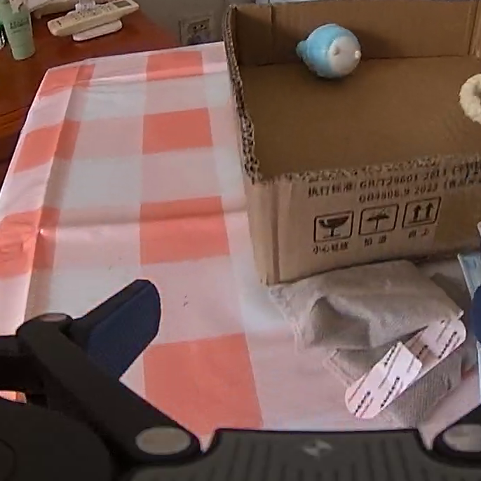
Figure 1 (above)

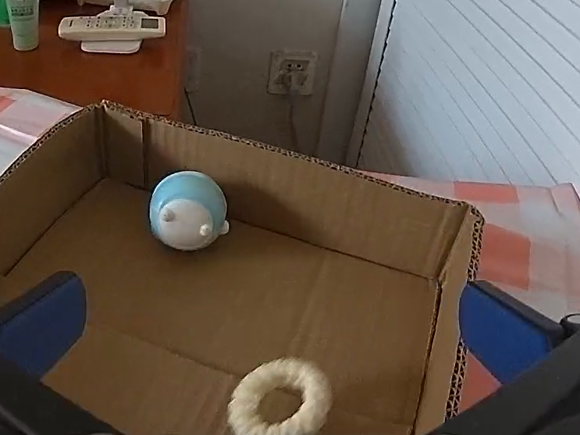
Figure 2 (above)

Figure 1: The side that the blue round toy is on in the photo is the right.
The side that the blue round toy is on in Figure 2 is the left.
